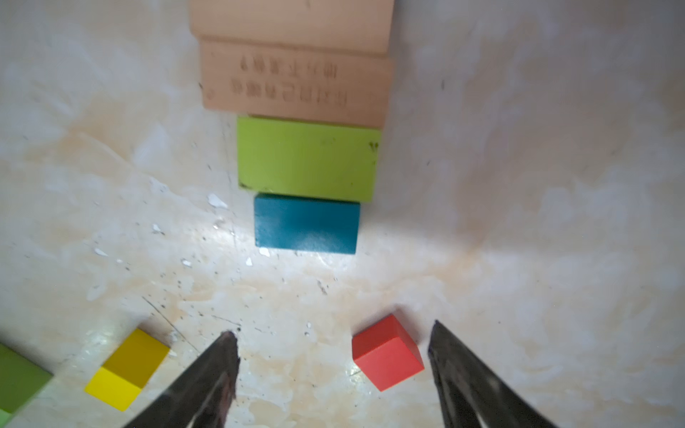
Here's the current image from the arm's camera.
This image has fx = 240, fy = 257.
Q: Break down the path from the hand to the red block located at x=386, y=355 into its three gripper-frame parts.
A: Move 0.029m right, 0.044m down and 0.025m forward.
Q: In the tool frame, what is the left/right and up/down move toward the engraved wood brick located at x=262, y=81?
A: 0.030m left and 0.087m up.
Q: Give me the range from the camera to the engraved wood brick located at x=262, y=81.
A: Roughly 0.095m.
